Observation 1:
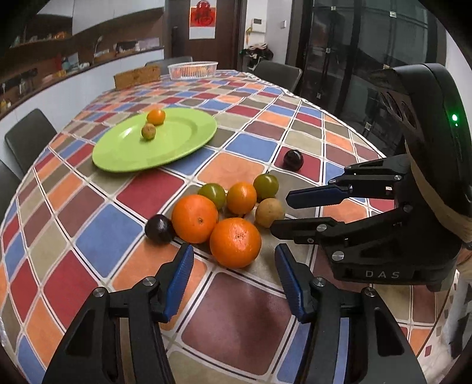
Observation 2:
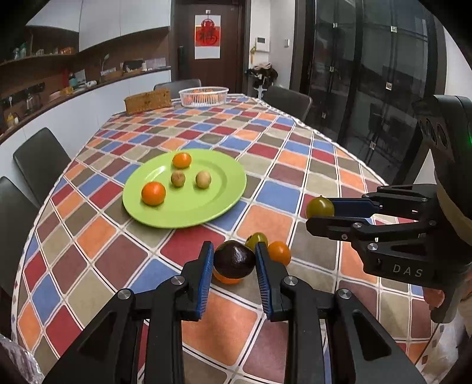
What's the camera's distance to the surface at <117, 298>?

60 mm

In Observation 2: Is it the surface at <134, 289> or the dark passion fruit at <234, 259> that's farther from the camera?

The surface at <134, 289>

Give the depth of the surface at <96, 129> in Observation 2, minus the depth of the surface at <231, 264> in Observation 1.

1236 mm

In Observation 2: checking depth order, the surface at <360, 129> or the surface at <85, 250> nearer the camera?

The surface at <85, 250>

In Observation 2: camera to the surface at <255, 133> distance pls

524 mm

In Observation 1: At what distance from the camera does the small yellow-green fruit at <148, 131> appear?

259 mm

